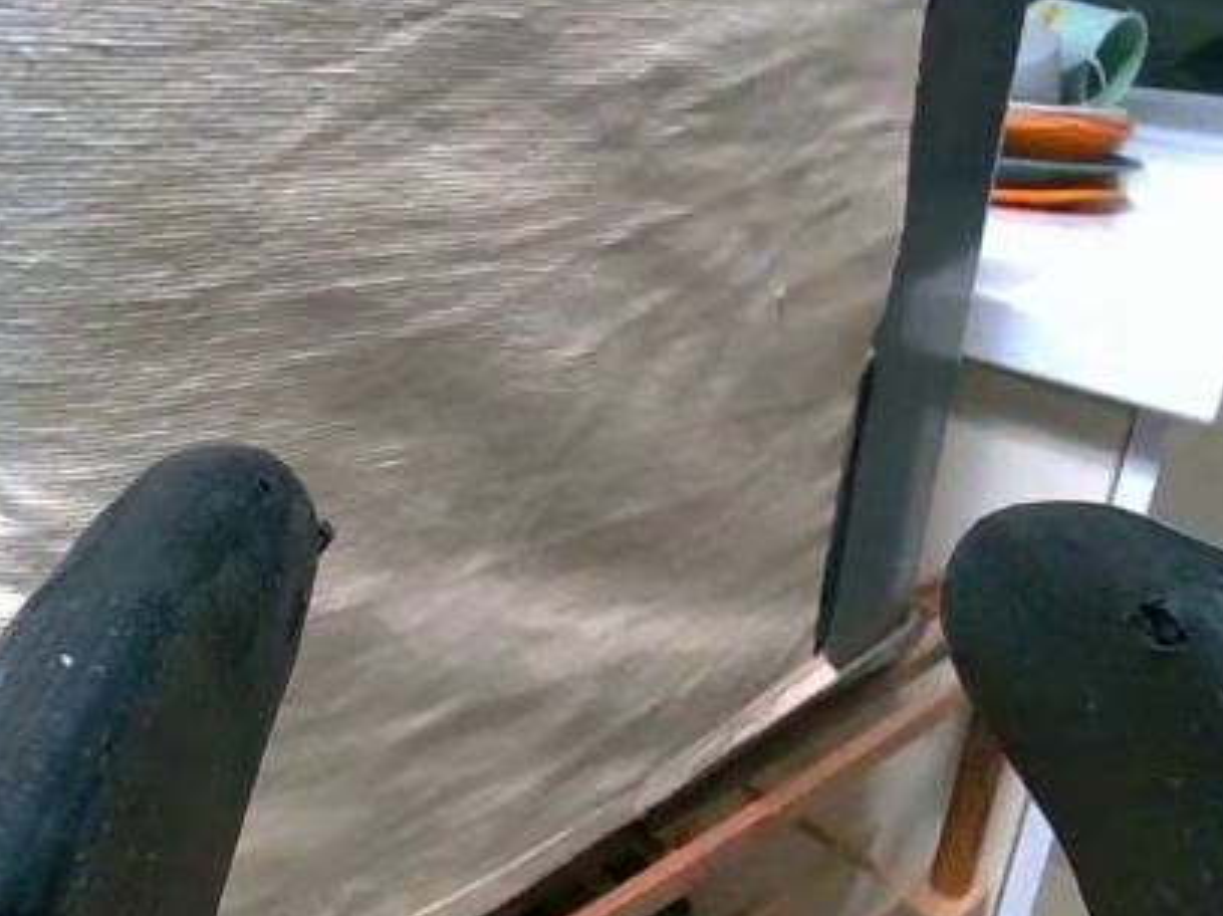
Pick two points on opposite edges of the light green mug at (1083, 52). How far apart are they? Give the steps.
True span ≈ 7.1 cm
Edge pixels: (1076, 104), (1090, 5)
Apparent span = sqrt((1090 - 1076)^2 + (104 - 5)^2) = 100 px
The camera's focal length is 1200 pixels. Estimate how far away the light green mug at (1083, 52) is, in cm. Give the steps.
Distance from the camera = focal length * true span / apparent span = 1200 * 7.1 / 100 = 85.2 cm
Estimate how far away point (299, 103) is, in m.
0.252
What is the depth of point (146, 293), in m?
0.244
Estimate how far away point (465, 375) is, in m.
0.301
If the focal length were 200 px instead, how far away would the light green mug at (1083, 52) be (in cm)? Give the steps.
Distance from the camera = focal length * true span / apparent span = 200 * 7.1 / 100 = 14.2 cm
